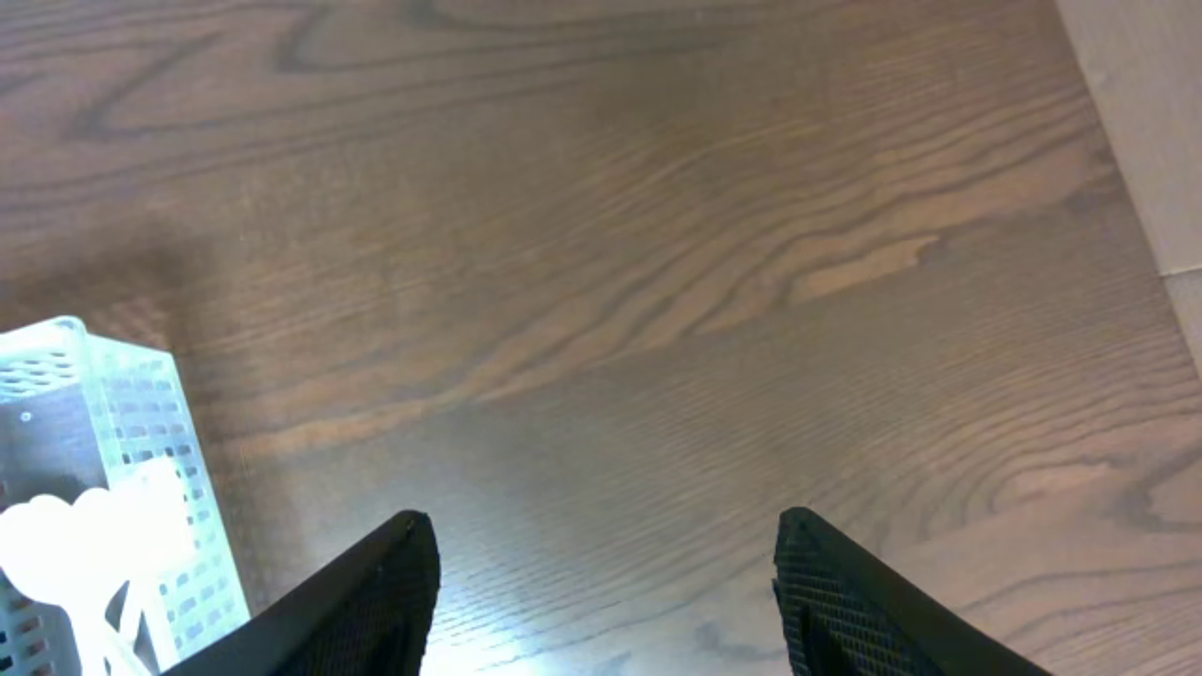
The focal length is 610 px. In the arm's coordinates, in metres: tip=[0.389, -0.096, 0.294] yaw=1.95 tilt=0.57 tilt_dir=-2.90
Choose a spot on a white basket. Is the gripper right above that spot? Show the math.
White basket: at (94, 406)
Where the gripper would land: (556, 452)
Gap right in the picture ≈ -0.228 m
Gap up in the picture ≈ 0.026 m
Picture right, in the arm's axes = (cos(yaw), sin(yaw)) = (cos(1.95), sin(1.95)) = (-0.370, 0.929)
Picture up, in the arm's axes = (-sin(yaw), cos(yaw)) = (-0.929, -0.370)
Move = gap right × picture right + gap up × picture up = -0.228 × (-0.370, 0.929) + 0.026 × (-0.929, -0.370) = (0.060, -0.221) m
Goal = tip + move = (0.389, -0.096) + (0.060, -0.221) = (0.449, -0.317) m
Distance to move = √(0.060² + (-0.221)²) = 0.229 m
Lined up (within 0.02 m)? 0.229 ≥ 0.02, so no
